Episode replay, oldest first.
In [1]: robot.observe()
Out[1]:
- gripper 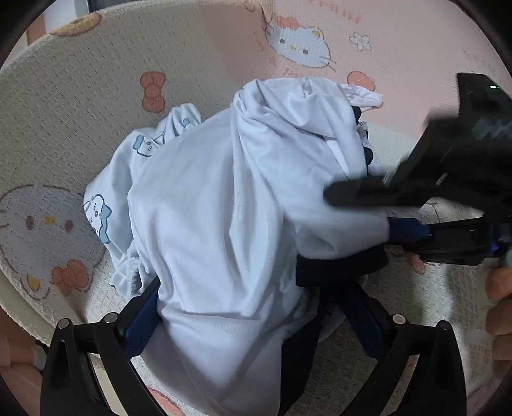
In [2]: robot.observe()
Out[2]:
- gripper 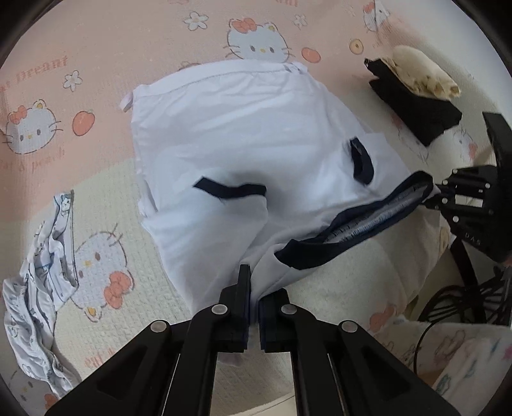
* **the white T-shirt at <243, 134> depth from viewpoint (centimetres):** 25.1
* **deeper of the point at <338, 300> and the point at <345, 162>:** point at <345, 162>
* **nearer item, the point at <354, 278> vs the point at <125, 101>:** point at <354, 278>
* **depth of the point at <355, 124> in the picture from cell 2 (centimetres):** 27.1
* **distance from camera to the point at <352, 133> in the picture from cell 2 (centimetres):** 25.8
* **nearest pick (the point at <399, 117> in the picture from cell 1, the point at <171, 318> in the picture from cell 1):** point at <171, 318> in the picture from cell 1
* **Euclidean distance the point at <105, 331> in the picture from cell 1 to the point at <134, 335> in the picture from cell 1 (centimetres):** 1.3
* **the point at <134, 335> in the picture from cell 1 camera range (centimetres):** 6.2
